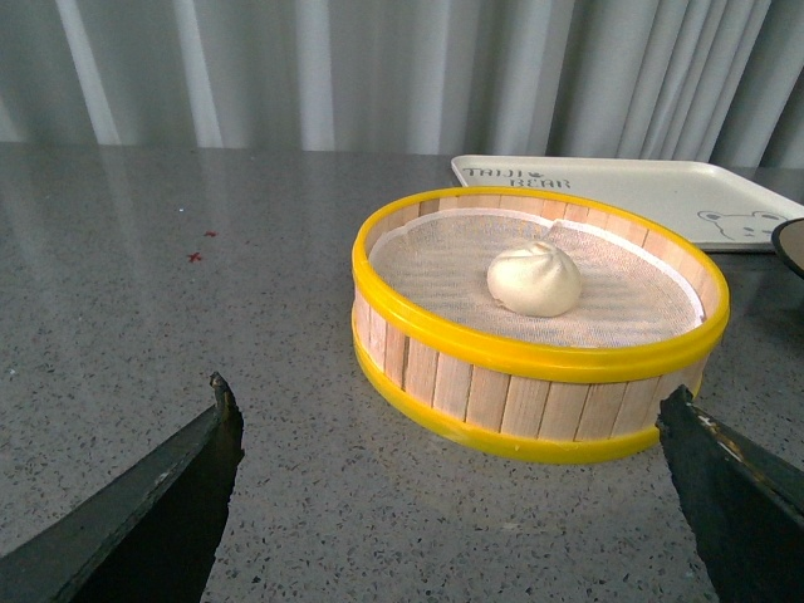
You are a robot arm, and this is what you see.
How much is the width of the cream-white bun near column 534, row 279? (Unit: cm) 5.3 centimetres
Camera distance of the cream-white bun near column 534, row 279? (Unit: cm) 29.3 centimetres
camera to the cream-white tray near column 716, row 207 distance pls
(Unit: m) 0.593 metres
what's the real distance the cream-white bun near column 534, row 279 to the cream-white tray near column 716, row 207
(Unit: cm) 43.5 centimetres
